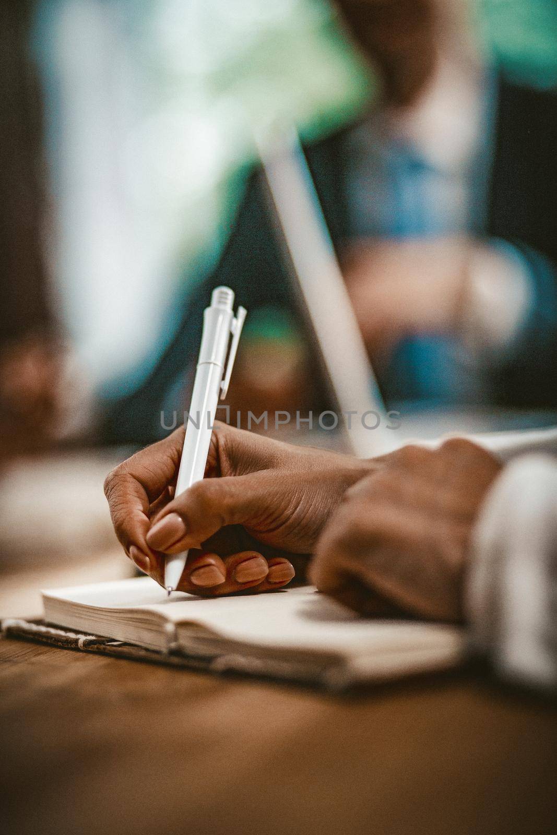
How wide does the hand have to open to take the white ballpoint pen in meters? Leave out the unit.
0.010
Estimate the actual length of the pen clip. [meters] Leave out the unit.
0.040
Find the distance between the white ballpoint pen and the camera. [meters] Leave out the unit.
0.351
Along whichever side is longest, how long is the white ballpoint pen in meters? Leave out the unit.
0.125
